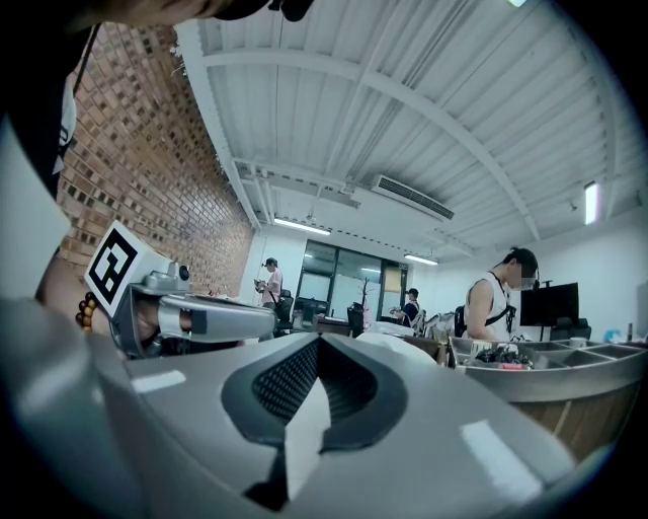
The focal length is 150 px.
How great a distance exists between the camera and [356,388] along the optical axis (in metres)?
0.073
